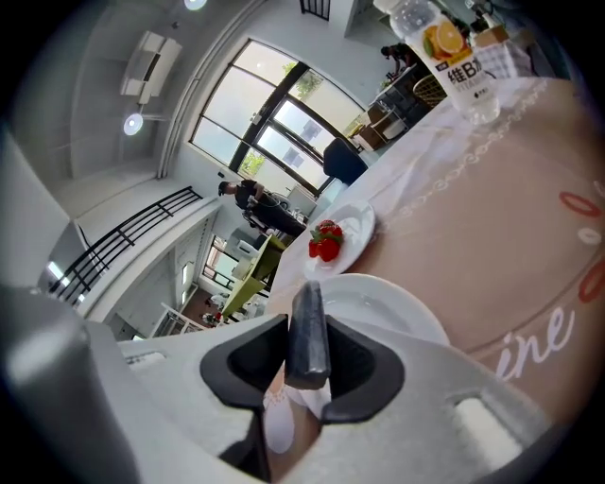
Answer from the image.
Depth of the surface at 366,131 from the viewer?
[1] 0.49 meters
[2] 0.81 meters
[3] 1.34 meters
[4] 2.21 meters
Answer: 4
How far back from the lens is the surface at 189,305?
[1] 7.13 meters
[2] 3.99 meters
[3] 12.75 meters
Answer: 2
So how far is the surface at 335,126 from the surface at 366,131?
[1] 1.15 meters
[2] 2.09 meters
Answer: 1
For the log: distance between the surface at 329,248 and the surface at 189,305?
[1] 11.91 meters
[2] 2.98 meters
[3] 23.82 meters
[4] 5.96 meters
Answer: 4
